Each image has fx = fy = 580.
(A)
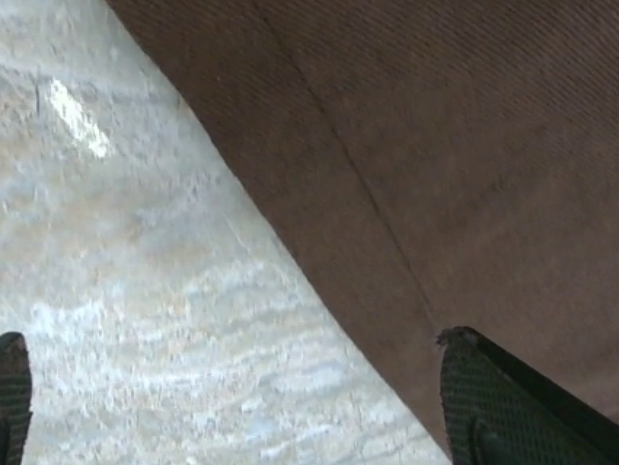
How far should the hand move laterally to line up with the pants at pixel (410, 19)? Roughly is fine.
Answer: The left/right gap between the gripper fingers and the pants at pixel (410, 19) measures 37 mm to the right.
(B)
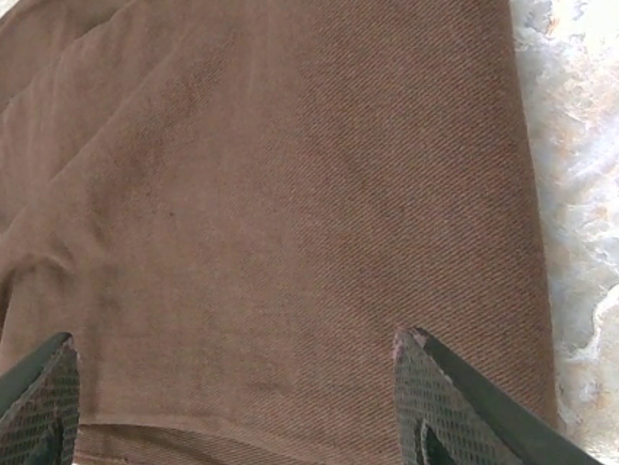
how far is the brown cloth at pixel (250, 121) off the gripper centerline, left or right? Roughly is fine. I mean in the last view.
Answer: With respect to the gripper tips, the lateral displacement of the brown cloth at pixel (250, 121) is 8 mm to the right.
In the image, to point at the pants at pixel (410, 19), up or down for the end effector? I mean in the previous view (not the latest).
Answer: In image space, the end effector points at the pants at pixel (410, 19) after moving up.
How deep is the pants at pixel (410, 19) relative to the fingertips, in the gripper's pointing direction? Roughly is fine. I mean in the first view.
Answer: The fingertips would draw even with the pants at pixel (410, 19) after a forward move of 50 mm.
